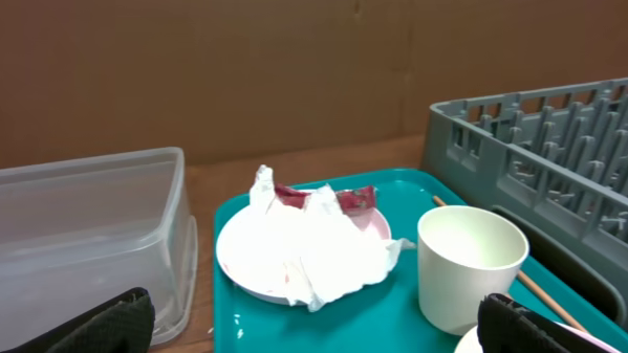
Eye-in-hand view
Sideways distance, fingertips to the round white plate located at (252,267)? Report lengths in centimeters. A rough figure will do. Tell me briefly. Maybe 7 cm left.
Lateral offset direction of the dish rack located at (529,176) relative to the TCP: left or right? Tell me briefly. Right, no doubt.
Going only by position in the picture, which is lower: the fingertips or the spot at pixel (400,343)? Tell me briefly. In the picture, the spot at pixel (400,343) appears lower than the fingertips.
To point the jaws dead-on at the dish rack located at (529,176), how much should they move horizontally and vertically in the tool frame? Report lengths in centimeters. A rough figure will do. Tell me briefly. Move the gripper 22 cm right and 7 cm down.
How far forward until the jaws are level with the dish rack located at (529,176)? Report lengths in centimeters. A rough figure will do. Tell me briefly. About 25 cm, forward only.
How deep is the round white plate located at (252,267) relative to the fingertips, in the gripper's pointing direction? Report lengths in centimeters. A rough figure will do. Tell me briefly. About 21 cm.
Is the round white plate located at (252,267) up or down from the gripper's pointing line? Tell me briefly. Move down.
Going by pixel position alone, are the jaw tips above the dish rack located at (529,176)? No.
